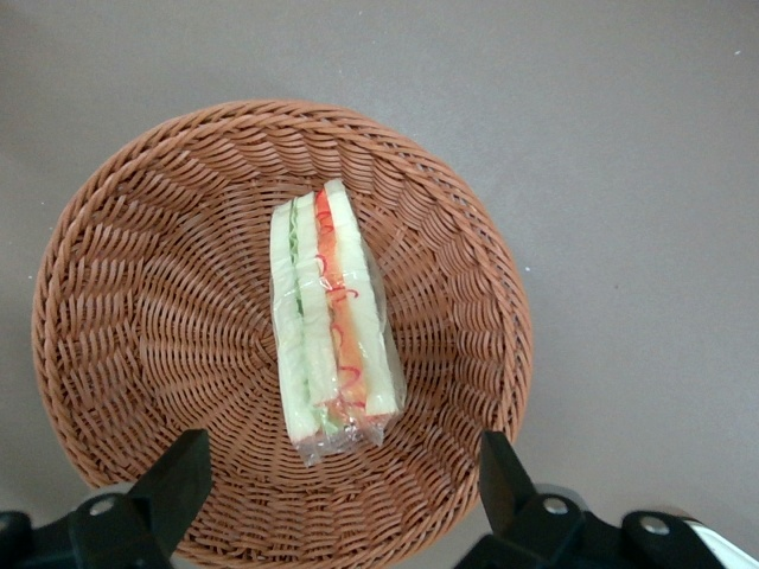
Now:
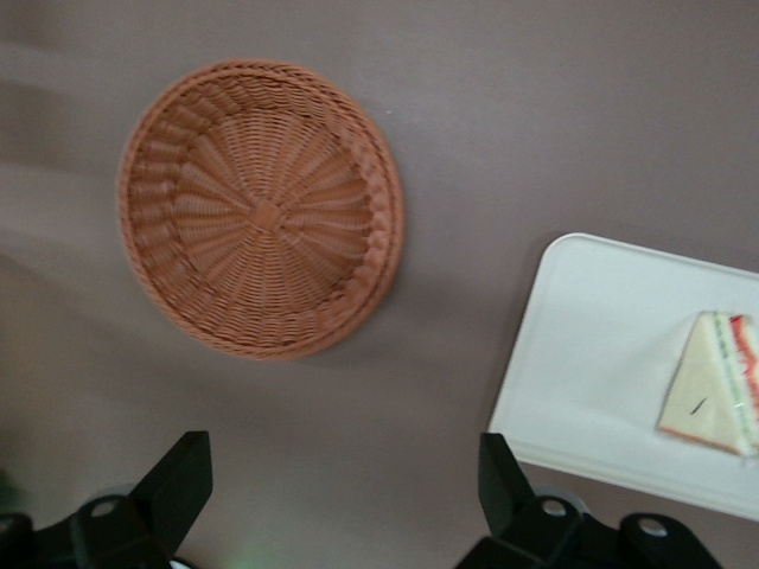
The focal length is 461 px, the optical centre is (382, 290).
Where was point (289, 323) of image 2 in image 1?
[260, 507]
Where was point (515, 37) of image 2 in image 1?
[738, 244]
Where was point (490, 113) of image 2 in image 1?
[661, 327]
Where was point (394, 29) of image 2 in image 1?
[585, 160]
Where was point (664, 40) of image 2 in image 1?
out of view
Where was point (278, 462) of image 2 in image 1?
out of view
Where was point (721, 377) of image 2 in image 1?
out of view
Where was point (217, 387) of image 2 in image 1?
hidden
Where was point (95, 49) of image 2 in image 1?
out of view
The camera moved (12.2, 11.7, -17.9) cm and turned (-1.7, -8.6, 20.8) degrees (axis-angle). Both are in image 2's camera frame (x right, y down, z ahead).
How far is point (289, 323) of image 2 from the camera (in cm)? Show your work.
Match in image 1: (260, 507)
Lens distortion: small
Without the rotation = (260, 507) rotated by (1.7, 8.6, -20.8) degrees = (411, 504)
Shift in y = 504 - 323 = 181 px
Pixels from centre = 504 - 290 = 214 px
Depth = (focal length * move down - pixels from centre * move ahead) / shift = (461 * 11.7 - 214 * (-17.9)) / 181 = (5393.7 - (-3830.6)) / 181 = 9224.3 / 181 = 51.0 cm
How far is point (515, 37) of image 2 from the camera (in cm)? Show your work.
Match in image 1: (738, 244)
Lens distortion: small
Without the rotation = (738, 244) rotated by (1.7, 8.6, -20.8) degrees = (815, 67)
Shift in x = 815 - 515 = 300 px
Pixels from centre = 815 - 382 = 433 px
Depth = (focal length * move right - pixels from centre * move ahead) / shift = (461 * 12.2 - 433 * (-17.9)) / 300 = (5624.2 - (-7750.7)) / 300 = 13374.9 / 300 = 44.6 cm
